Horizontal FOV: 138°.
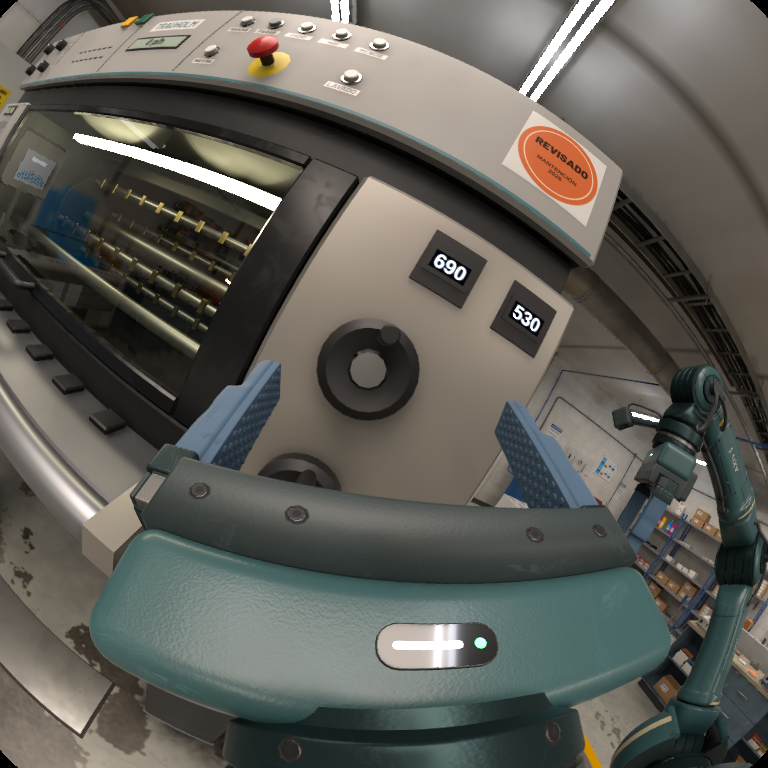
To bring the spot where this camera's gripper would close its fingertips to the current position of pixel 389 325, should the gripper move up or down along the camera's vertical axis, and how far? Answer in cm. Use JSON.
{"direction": "up", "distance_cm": 5.0}

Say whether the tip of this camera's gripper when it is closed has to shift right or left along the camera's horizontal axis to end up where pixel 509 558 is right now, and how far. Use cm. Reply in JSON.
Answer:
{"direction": "right", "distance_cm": 2.0}

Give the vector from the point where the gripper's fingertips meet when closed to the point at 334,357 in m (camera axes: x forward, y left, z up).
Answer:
(0.116, 0.047, 0.030)

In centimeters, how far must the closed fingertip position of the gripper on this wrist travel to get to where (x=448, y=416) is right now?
17.4

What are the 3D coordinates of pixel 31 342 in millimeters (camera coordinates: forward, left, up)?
(261, 521, 61)

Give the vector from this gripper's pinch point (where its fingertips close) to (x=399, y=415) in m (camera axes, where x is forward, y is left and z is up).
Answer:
(0.159, -0.010, -0.023)

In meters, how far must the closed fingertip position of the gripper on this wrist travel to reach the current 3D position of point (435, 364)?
0.164

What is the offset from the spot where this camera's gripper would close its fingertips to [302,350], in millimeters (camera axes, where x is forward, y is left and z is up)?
(147, 83, 40)

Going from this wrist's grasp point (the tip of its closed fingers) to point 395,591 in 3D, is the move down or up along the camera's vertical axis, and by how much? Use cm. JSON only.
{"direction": "down", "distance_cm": 2.6}

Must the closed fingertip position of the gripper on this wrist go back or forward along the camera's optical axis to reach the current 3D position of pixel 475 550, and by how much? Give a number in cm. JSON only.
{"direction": "back", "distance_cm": 9.8}

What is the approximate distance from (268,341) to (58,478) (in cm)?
24.5

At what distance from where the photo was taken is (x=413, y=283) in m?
0.298

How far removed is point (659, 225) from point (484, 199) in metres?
1.699

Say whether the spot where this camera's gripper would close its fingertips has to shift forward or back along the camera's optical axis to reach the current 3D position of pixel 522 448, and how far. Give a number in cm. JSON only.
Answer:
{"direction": "back", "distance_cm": 2.5}

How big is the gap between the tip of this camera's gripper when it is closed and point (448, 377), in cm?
16.9

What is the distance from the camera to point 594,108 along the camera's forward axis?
83.3 centimetres

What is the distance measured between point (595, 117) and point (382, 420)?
67.14 inches

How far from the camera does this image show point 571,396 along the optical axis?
5.353 m

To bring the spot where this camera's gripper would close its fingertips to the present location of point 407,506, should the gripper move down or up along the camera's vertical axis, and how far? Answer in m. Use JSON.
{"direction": "down", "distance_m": 0.018}

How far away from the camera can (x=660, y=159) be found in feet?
2.697
